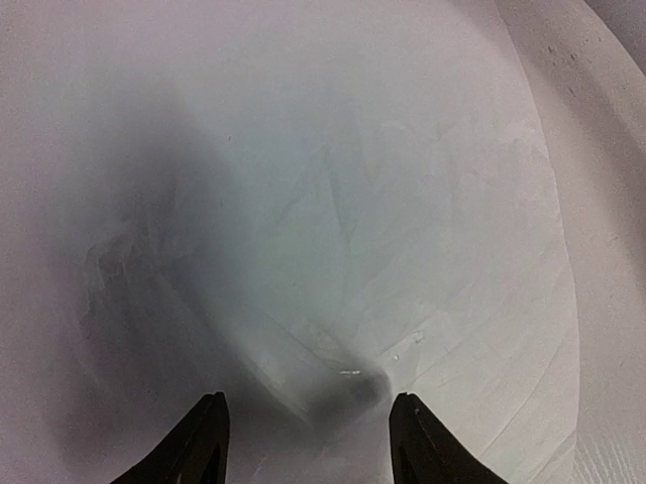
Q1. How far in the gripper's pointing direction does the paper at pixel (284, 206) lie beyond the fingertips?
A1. 4.1 cm

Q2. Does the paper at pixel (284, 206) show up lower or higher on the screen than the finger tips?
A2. higher

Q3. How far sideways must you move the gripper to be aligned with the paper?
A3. left: 1.0 cm

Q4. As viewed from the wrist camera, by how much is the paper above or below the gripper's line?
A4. up: 4.9 cm

